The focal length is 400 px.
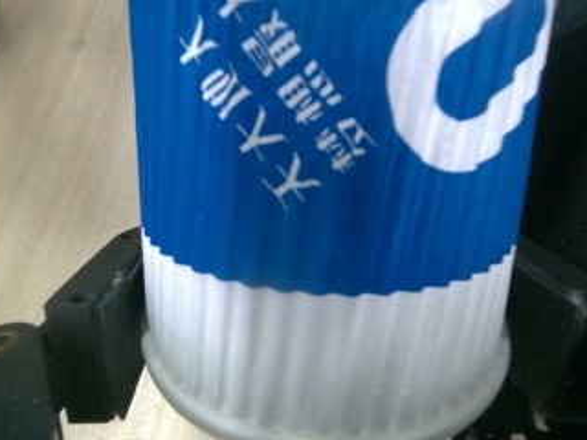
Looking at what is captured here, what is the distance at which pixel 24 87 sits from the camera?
0.460 feet

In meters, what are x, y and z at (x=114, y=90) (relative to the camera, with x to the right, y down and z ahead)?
(-0.065, -0.047, 0.141)

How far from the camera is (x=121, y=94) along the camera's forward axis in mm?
141

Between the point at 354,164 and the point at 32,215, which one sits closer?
the point at 354,164

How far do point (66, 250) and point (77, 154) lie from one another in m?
0.03

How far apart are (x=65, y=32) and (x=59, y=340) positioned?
0.13 metres

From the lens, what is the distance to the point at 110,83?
5.57 inches

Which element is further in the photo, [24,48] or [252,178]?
[24,48]

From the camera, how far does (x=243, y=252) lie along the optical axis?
45 millimetres

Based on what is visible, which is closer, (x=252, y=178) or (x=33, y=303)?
(x=252, y=178)

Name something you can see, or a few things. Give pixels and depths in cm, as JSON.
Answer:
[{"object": "cup", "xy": [336, 184], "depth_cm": 4.1}]

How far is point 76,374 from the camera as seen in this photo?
0.204 feet

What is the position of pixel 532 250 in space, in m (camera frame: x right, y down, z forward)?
(0.043, 0.005, 0.073)

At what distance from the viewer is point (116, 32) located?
5.77 inches

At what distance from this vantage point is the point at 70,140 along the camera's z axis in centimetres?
13.6

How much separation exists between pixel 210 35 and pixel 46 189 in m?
0.12

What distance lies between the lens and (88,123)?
137 millimetres
